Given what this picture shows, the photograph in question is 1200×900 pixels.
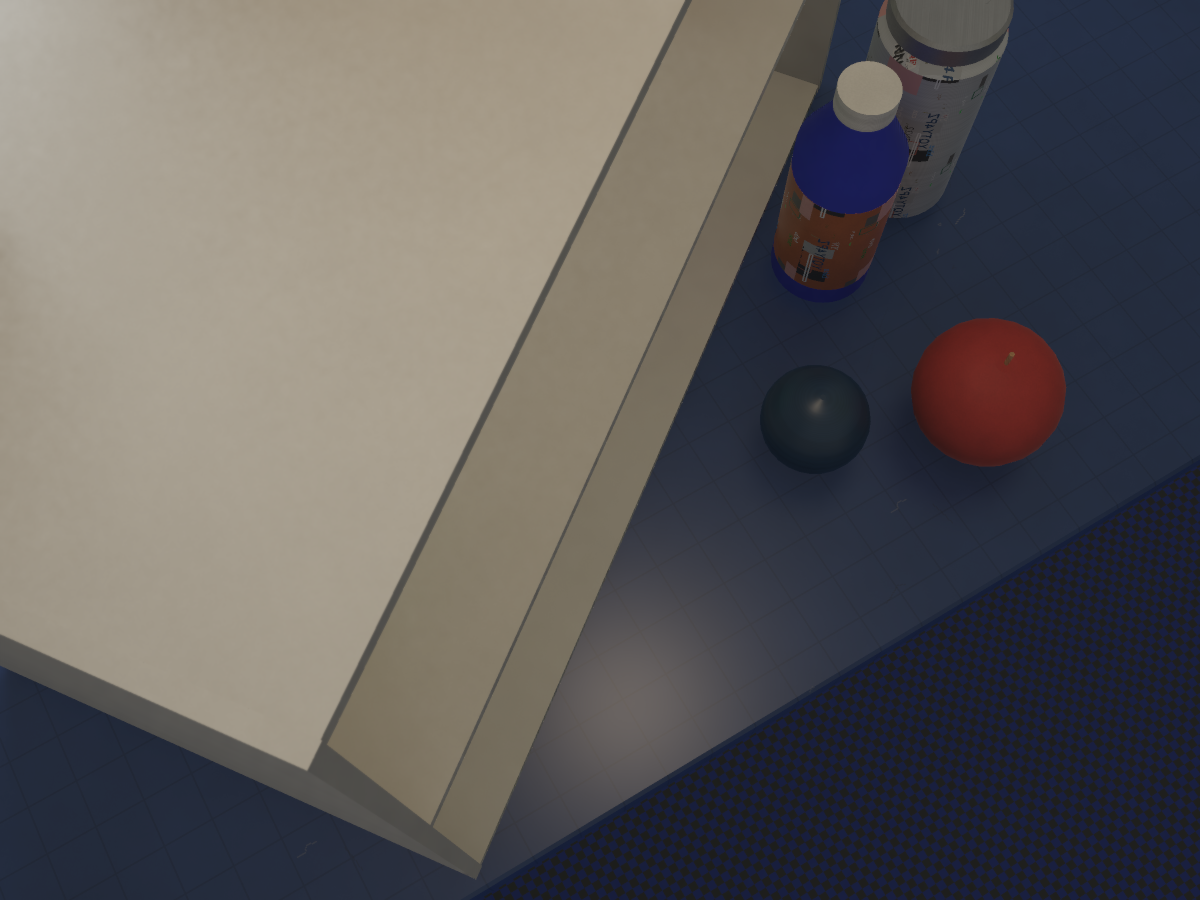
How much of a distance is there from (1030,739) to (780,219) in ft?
3.303

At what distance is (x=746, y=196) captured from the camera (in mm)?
757

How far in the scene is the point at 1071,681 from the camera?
1.535 m

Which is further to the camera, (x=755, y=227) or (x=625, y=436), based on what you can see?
(x=755, y=227)

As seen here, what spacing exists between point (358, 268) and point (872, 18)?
580 millimetres

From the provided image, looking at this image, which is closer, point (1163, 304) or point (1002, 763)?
point (1163, 304)

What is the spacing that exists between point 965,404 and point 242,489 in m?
0.434

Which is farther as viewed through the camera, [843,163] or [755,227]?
[755,227]

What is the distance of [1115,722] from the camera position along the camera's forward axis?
151.7 cm

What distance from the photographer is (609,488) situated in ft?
2.272

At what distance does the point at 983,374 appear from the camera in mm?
646

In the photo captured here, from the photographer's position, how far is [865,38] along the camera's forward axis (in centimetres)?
80.6

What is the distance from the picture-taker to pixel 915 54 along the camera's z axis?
0.630 metres

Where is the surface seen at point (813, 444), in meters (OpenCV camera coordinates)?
(0.107, -0.003, 0.658)

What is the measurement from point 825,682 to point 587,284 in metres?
0.255

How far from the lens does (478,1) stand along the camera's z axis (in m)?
0.356

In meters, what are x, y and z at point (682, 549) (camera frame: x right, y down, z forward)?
(0.043, 0.052, 0.687)

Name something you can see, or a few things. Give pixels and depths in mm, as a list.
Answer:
- bottle (841,186): 635 mm
